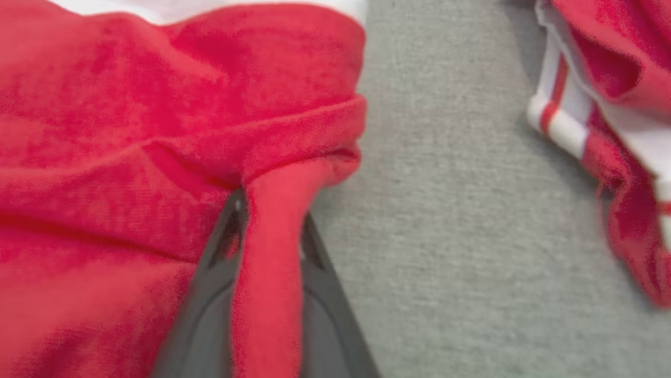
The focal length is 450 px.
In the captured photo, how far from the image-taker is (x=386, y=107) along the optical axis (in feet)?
0.491

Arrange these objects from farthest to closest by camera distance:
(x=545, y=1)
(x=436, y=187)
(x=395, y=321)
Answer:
1. (x=545, y=1)
2. (x=436, y=187)
3. (x=395, y=321)

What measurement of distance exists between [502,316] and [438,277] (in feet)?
0.054

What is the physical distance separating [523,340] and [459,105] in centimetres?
7.6

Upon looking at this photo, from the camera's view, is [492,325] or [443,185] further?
[443,185]

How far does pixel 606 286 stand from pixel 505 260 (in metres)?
0.024

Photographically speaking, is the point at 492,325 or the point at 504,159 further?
the point at 504,159

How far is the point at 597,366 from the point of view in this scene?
10.8cm

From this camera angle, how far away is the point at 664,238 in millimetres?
113

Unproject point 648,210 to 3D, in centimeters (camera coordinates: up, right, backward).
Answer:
(-0.5, 7.6, -12.1)

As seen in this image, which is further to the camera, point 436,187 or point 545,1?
point 545,1

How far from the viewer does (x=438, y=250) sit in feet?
0.394

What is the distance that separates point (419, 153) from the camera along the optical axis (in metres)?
0.139

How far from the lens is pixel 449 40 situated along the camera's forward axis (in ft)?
0.574

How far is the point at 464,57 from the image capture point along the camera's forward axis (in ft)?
0.554

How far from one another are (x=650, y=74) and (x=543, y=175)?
0.036 m

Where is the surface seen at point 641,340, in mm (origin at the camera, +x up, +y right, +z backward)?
(-35, 70, -113)

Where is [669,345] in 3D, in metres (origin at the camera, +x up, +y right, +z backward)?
(-0.036, 0.076, -0.113)

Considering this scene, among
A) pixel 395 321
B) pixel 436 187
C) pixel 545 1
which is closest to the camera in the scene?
pixel 395 321

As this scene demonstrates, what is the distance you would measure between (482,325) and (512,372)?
1.1 centimetres

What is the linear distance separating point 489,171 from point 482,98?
1.24 inches

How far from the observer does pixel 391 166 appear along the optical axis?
13.5cm

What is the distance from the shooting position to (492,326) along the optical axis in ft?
0.362
